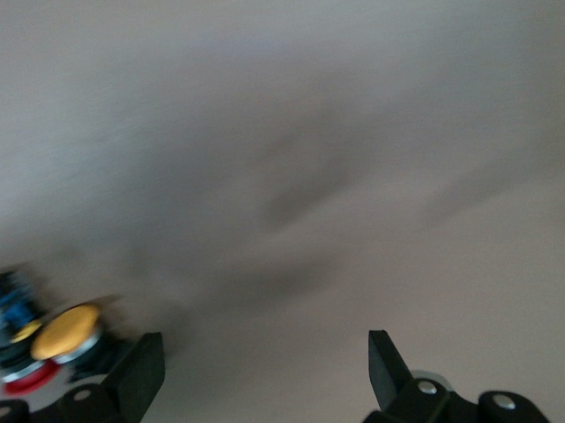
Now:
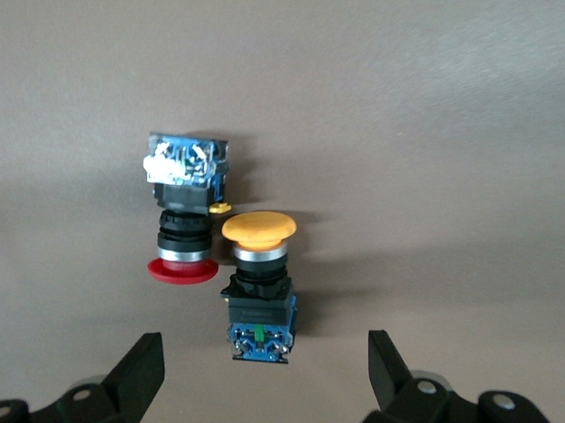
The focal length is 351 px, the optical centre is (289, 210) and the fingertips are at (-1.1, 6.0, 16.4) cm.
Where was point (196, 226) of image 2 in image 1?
[18, 351]
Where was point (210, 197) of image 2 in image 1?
[11, 331]
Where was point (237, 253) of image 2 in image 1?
[55, 360]
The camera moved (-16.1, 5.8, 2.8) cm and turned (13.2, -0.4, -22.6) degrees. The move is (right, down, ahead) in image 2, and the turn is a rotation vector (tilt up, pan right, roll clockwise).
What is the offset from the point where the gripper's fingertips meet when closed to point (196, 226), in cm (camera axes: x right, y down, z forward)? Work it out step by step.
Same point in image 1: (18, 351)
Lens distortion: small
Corrected for the turn = (18, 351) rotated by (-13.2, 0.4, 22.6) degrees = (-54, 320)
Shift in x = -54 − 196 = -250 px
Pixels from centre = -54 − 289 = -343 px
Depth = (focal length × move right − pixels from centre × move ahead) / shift = (351 × (-16.1) − (-343) × 2.8) / (-250) = (-5651.1 − (-960.4)) / (-250) = -4690.7 / (-250) = 18.8 cm
Right of the camera = (x − centre x) × depth / focal length = (196 − 289) × 18.8 / 351 = -5.0 cm
Down from the camera = (y − centre y) × depth / focal length = (226 − 210) × 18.8 / 351 = 0.9 cm
Offset = (right, down, depth) − fingertips = (-5.0, 0.9, 18.8) − (-1.1, 6.0, 16.4) = (-3.9, -5.1, 2.4) cm
Between the fingers? no
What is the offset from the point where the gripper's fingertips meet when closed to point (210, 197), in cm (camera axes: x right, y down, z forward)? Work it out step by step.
Same point in image 1: (11, 331)
Lens distortion: small
Corrected for the turn = (11, 331) rotated by (-13.2, 0.4, 22.6) degrees = (-48, 297)
Shift in x = -48 − 210 = -258 px
Pixels from centre = -48 − 289 = -337 px
Depth = (focal length × move right − pixels from centre × move ahead) / shift = (351 × (-16.1) − (-337) × 2.8) / (-258) = (-5651.1 − (-943.6)) / (-258) = -4707.5 / (-258) = 18.2 cm
Right of the camera = (x − centre x) × depth / focal length = (210 − 289) × 18.2 / 351 = -4.1 cm
Down from the camera = (y − centre y) × depth / focal length = (197 − 210) × 18.2 / 351 = -0.7 cm
Offset = (right, down, depth) − fingertips = (-4.1, -0.7, 18.2) − (-1.1, 6.0, 16.4) = (-3.0, -6.7, 1.8) cm
Between the fingers? no
